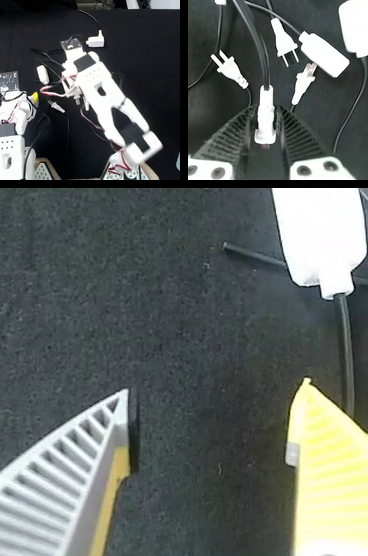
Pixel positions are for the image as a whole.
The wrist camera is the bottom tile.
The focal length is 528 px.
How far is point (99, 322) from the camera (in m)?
0.190
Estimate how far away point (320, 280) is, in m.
0.177
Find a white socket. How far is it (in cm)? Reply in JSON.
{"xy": [319, 202], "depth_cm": 17.2}
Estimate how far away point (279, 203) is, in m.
0.184
